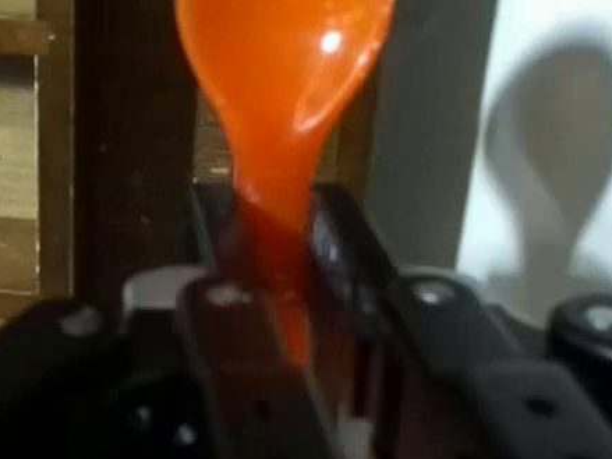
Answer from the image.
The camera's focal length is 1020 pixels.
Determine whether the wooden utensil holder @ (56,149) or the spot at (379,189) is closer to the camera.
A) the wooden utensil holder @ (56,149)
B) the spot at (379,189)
A) the wooden utensil holder @ (56,149)
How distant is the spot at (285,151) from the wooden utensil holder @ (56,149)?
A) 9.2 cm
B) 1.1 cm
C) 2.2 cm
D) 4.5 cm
A) 9.2 cm
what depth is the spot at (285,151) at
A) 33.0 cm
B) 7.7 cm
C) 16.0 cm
C) 16.0 cm
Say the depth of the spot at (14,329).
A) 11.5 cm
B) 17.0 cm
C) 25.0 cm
A) 11.5 cm
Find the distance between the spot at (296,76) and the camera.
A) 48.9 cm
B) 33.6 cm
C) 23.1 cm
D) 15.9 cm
D) 15.9 cm
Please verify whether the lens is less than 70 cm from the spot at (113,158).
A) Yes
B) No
A) Yes
